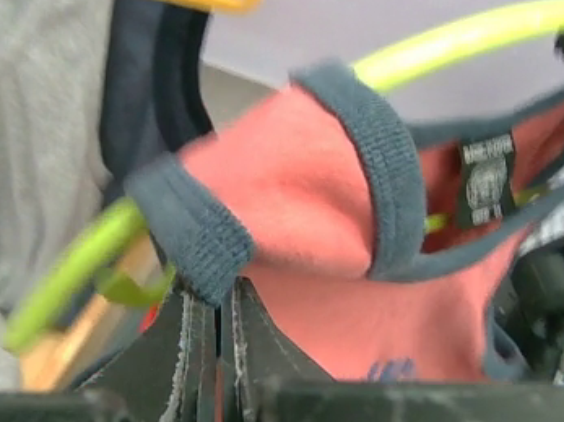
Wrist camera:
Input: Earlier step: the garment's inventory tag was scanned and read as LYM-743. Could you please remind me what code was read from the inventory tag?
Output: It was LYM-743.
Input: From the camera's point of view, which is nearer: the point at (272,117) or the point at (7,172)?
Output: The point at (272,117)
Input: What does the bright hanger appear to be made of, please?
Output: It appears to be made of plastic.
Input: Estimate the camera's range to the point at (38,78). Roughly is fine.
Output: Around 44 centimetres
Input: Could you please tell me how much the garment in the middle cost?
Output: I'm sorry, but the price can't be told from this photo.
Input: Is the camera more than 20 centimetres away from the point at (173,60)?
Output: Yes
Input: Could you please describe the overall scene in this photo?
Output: A coral-coloured garment with grey-blue trim hangs on a bright yellow-green hanger, with a dark label visible inside it. Other items, including grey and dark fabric, hang behind it on the left against a pale background. Dark gripper parts show along the bottom and right edges.
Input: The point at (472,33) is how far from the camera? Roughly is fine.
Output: Around 21 centimetres
